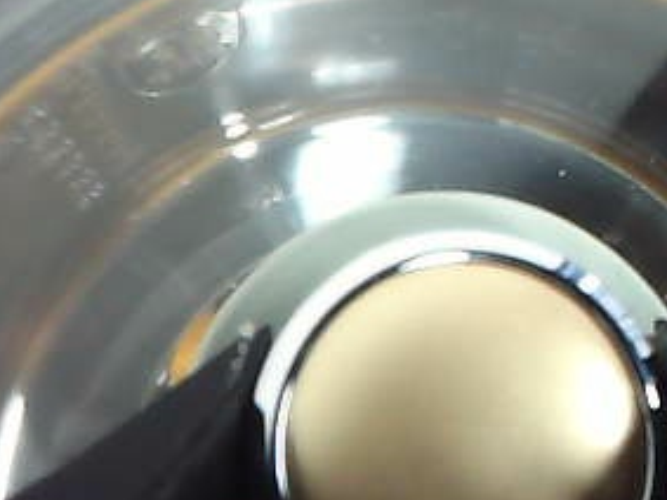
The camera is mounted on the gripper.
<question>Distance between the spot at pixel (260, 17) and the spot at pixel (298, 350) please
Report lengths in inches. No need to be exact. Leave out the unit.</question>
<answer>4</answer>
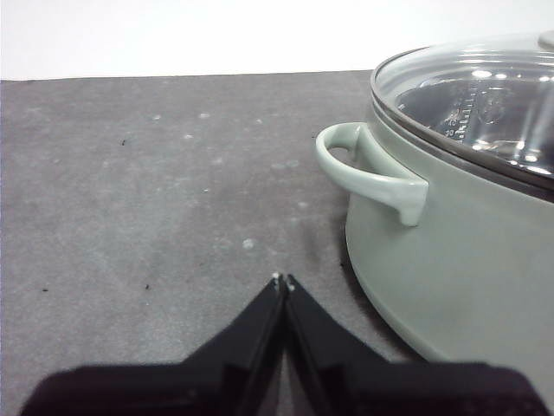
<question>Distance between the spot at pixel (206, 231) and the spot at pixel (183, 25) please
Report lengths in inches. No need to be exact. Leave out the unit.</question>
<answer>19</answer>
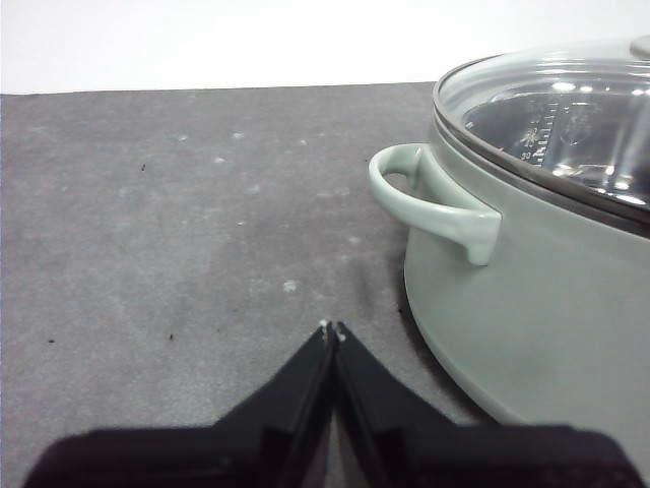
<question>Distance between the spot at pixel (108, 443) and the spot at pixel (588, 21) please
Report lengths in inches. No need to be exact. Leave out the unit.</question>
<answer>35</answer>
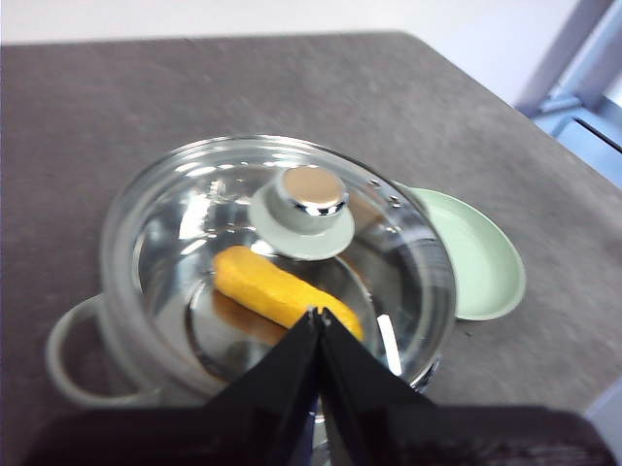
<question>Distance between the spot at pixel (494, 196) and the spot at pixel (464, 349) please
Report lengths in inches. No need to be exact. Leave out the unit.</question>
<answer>11</answer>
